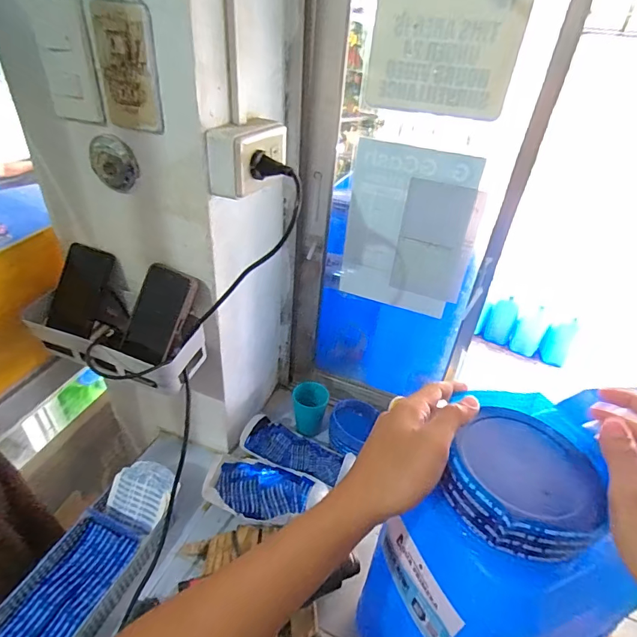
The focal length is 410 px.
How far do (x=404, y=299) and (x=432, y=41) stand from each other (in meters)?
0.398

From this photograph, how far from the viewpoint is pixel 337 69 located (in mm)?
607

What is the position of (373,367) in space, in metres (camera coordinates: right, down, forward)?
(0.124, 0.110, 0.923)

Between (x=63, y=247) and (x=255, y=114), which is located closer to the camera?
(x=255, y=114)

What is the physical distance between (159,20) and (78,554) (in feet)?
2.331

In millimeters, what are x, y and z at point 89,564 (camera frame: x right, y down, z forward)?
(-338, 362, 604)

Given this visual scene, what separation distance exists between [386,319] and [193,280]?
43.0cm

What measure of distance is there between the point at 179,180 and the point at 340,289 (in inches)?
15.12

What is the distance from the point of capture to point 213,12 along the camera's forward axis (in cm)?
43.3

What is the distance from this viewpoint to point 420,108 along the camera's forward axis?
598 mm

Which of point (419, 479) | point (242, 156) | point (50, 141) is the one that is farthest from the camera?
point (50, 141)

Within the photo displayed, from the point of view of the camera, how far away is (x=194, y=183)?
0.509 m

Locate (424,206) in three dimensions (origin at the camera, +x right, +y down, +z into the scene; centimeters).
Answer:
(17.5, -18.4, 67.5)

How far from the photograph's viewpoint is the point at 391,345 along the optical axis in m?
0.890

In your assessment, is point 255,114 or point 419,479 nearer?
point 419,479

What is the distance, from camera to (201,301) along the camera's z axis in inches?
23.35

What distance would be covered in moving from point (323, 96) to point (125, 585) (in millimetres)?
781

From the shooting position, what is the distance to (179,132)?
18.80 inches

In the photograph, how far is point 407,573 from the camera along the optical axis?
1.252ft

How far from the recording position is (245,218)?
594 millimetres

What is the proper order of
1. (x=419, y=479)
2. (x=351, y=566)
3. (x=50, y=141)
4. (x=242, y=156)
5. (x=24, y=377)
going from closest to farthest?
(x=419, y=479) → (x=242, y=156) → (x=50, y=141) → (x=351, y=566) → (x=24, y=377)

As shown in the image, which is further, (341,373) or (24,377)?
(341,373)

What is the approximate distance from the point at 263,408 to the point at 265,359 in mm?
132
